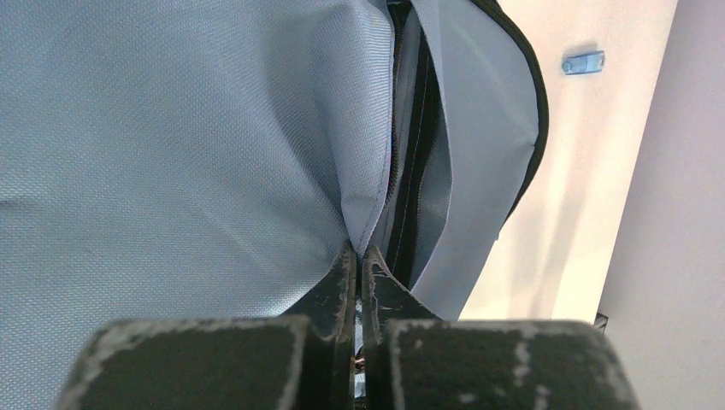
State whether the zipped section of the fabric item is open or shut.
Open
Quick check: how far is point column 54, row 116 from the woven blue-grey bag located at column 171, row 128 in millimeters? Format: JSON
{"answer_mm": 48}
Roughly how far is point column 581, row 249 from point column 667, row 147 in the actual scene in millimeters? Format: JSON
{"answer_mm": 256}
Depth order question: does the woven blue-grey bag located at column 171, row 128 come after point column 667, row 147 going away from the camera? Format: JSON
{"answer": false}
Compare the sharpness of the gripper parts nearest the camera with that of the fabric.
The nearest gripper parts are blurrier than the fabric.
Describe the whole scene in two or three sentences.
A blue-grey woven fabric item, which looks like a bag, fills the left and centre of the view, with dark-trimmed edges and a zipper. The dark jaws of a gripper reach in from the bottom and meet at the edge of the fabric. To the right is a pale surface with a small blue object on it, next to a plain greyish area.
